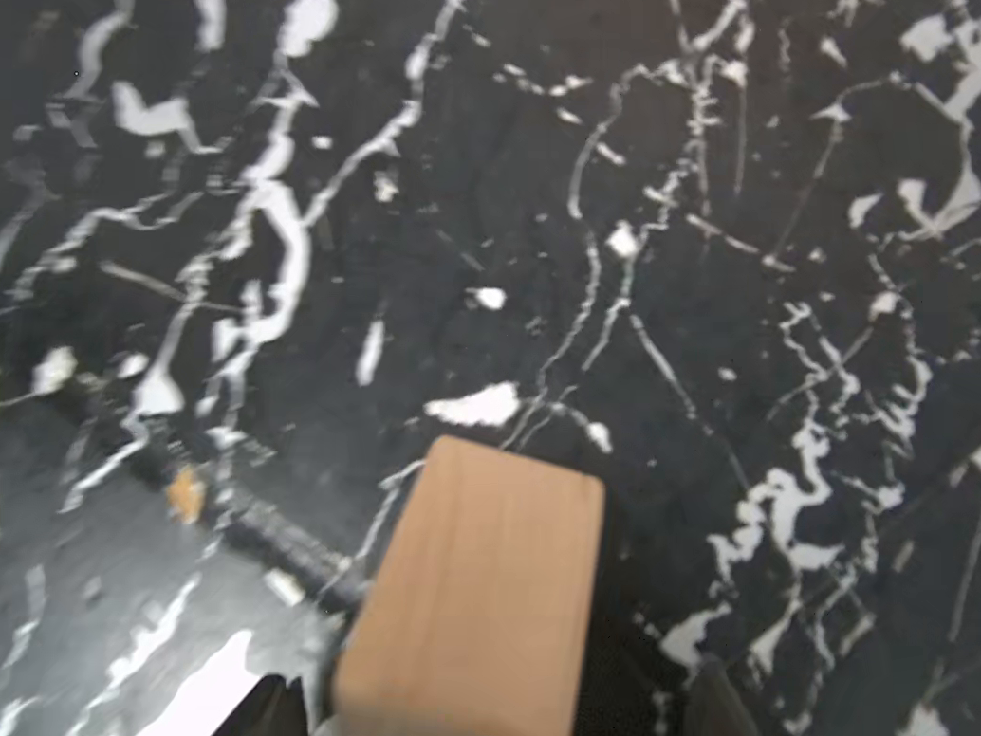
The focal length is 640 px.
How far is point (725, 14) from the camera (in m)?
0.12
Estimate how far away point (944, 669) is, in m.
0.10
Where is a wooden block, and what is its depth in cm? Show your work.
Location: (455, 684)
Endpoints: (356, 622), (578, 685)
Size in the image = √((578 - 356)² + (685 - 622)²) = 231 px
Actual size ≈ 2.8 cm
Distance from the camera = focal length · actual size / size in the image = 640 · 2.8 / 231 = 7.8 cm
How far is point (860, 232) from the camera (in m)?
0.11
